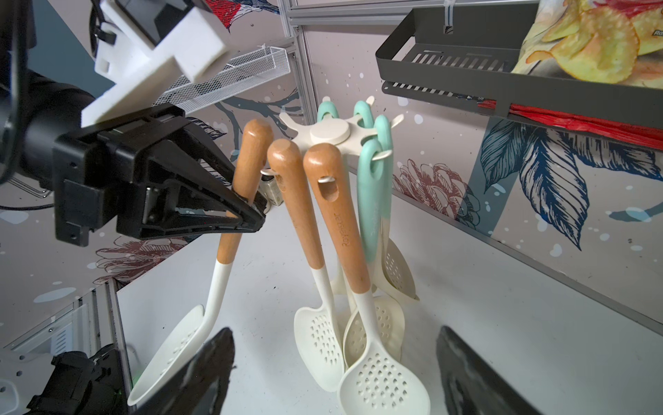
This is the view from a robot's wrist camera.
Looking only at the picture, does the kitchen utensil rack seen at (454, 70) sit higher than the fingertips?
Yes.
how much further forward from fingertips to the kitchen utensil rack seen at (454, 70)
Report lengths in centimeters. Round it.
The kitchen utensil rack seen at (454, 70) lies ahead of the gripper tips, along the gripper axis, by 27 cm.
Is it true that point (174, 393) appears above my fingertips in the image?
No.
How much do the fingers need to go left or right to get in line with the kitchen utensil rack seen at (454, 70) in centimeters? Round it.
The sideways correction needed to align the end effector with the kitchen utensil rack seen at (454, 70) is 15 cm to the right.
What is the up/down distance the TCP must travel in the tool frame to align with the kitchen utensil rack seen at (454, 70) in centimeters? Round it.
To bring the jaws onto the kitchen utensil rack seen at (454, 70) vertically in the wrist view, the gripper should travel 10 cm up.
